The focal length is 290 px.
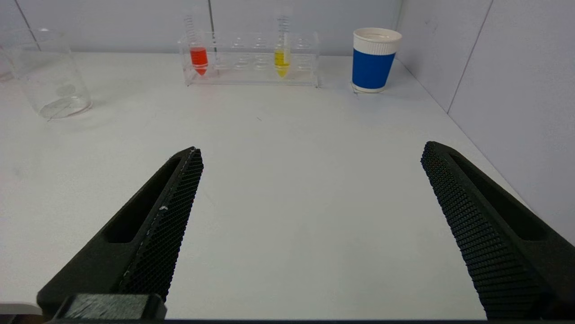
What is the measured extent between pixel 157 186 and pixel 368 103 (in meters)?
0.431

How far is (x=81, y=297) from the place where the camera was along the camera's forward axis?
61mm

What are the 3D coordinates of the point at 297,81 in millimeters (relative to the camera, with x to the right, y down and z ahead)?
(14, -151, 527)

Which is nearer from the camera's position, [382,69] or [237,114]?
[237,114]

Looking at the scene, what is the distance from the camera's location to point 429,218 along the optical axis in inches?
11.28

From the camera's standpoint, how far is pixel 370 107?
466mm

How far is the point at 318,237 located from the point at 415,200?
0.117 metres

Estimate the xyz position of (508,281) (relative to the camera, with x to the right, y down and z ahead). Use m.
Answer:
(0.056, 0.030, 0.075)

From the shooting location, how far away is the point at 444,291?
0.228 metres

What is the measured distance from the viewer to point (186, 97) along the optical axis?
0.481 m

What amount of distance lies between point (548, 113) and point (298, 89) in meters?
0.340

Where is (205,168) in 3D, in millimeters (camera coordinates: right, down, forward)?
(-98, 3, 341)

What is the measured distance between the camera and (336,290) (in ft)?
0.747

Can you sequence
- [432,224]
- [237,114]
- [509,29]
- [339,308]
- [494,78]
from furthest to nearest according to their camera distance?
[237,114] > [494,78] > [509,29] > [432,224] > [339,308]

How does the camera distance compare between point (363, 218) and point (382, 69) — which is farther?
point (382, 69)

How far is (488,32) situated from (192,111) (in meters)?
0.413

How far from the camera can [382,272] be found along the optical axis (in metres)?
0.240

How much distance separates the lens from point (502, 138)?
340 mm

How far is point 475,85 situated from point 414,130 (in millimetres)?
94

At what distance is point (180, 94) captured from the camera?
1.608 feet

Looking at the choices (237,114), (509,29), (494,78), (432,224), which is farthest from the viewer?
(237,114)

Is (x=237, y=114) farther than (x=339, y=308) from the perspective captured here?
Yes

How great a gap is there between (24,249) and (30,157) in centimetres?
15.4
